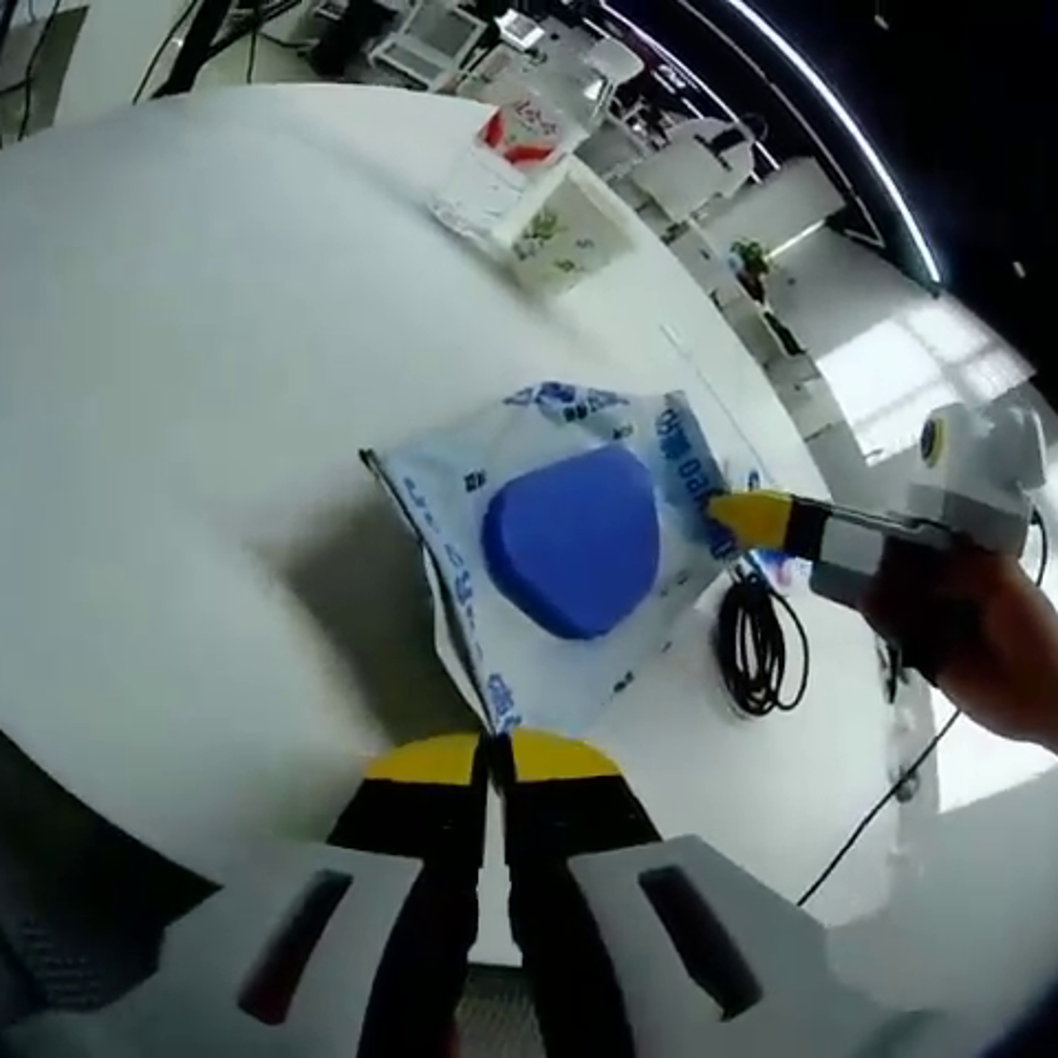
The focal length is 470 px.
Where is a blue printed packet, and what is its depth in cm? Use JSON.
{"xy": [530, 677], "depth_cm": 15.0}
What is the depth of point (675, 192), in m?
2.015
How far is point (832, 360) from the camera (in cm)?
343.9
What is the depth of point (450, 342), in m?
0.221
